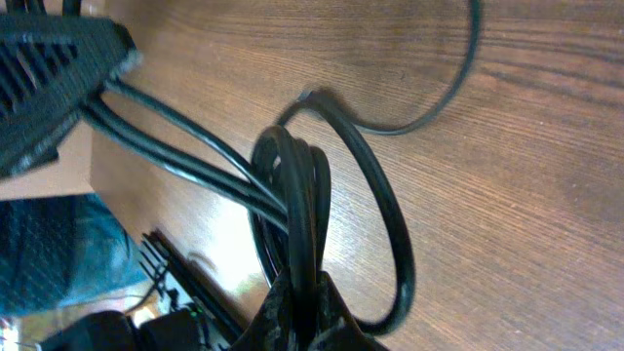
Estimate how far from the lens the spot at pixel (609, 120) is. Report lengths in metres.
I'd say 0.168 metres.
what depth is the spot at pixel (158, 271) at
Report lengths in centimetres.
Around 47.7 centimetres.
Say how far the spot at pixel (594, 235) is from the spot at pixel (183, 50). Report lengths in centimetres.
49.0 centimetres
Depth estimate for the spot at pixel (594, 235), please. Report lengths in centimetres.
Maybe 17.3 centimetres.
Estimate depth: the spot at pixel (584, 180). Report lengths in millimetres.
I'd estimate 175 millimetres.
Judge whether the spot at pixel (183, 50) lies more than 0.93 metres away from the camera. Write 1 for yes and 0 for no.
0
